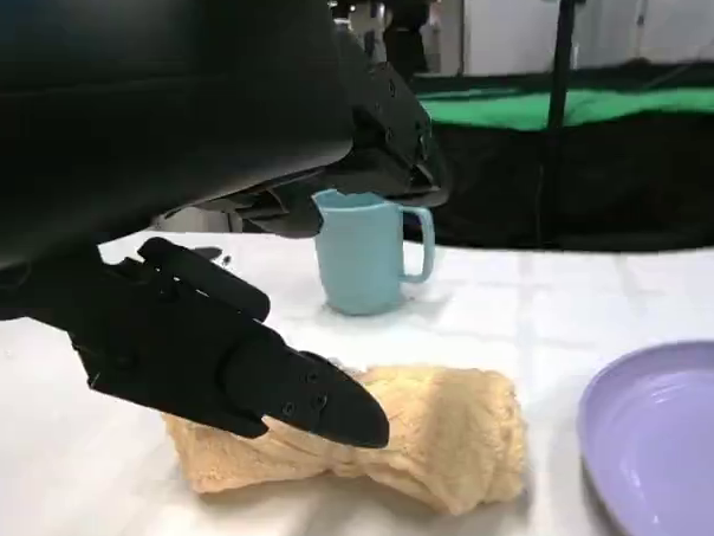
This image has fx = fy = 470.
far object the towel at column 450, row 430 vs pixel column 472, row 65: pixel column 472, row 65
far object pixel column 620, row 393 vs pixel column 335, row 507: pixel column 620, row 393
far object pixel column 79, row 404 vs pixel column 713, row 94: pixel column 713, row 94
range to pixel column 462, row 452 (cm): 20.0
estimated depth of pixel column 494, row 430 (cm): 20.3
